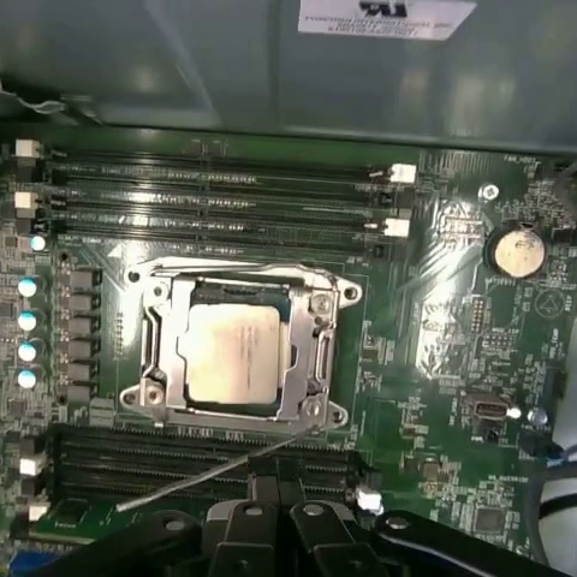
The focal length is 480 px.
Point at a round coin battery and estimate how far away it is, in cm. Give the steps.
Location: (518, 251)
Edge pixels: (488, 253), (546, 253)
Size in the image = 546 - 488 = 58 px
Physical size ≈ 2.3 cm
Distance = focal length × physical size / size in the image = 480 × 2.3 / 58 = 19.0 cm
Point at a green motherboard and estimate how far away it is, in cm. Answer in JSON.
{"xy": [440, 313], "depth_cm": 20.8}
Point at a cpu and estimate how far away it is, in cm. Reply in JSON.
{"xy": [232, 351], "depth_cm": 20.6}
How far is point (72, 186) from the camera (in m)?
0.20
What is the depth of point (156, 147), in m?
0.20
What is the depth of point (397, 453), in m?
0.22
